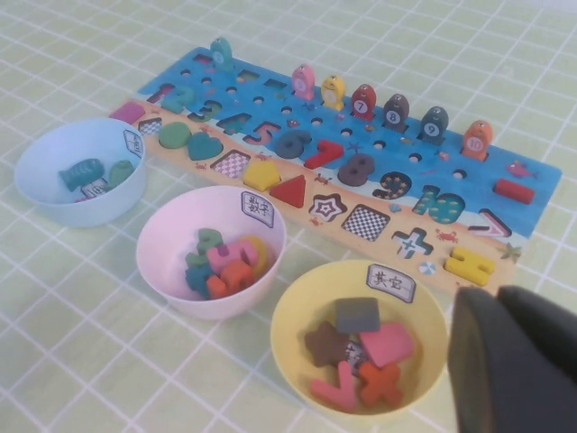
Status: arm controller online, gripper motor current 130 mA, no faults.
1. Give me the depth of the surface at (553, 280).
About 43.7 cm.
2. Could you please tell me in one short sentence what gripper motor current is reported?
The reported gripper motor current is 130 mA.
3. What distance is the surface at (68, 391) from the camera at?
Estimated at 40.9 cm.
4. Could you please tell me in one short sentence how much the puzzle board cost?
I'm afraid I can't tell its price from the photo.
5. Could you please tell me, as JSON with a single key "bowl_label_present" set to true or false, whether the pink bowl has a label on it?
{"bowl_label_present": true}
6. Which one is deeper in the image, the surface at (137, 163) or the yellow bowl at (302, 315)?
That's the surface at (137, 163).
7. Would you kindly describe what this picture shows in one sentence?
A colourful puzzle board with numbers, shapes and fish lies on a pale tiled surface, with three labelled bowls of loose pieces in front of it and a dark object at the right edge.
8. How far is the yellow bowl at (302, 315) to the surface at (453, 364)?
It's about 30.5 cm.
